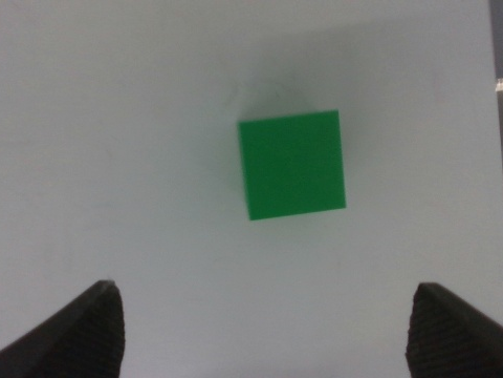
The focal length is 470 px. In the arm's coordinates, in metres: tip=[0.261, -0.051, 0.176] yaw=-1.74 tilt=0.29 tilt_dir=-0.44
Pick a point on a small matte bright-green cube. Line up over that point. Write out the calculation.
Small matte bright-green cube: at (289, 145)
Where the gripper would land: (230, 227)
Error right in the image ~ 0.025 m
Error up in the image ~ 0.047 m
Image right, in the arm's axes = (cos(yaw), sin(yaw)) = (cos(-1.74), sin(-1.74)) = (-0.168, -0.986)
Image up, in the arm's axes = (-sin(yaw), cos(yaw)) = (0.986, -0.168)
Move = error right * image right + error up * image up = 0.025 * (-0.168, -0.986) + 0.047 * (0.986, -0.168) = (0.042, -0.033) m
Goal = tip + move = (0.261, -0.051) + (0.042, -0.033) = (0.303, -0.084) m
Length of the move = sqrt(0.042**2 + (-0.033)**2) = 0.053 m
Lined up to begin with (within 0.02 m)? 0.053 >= 0.02, so no
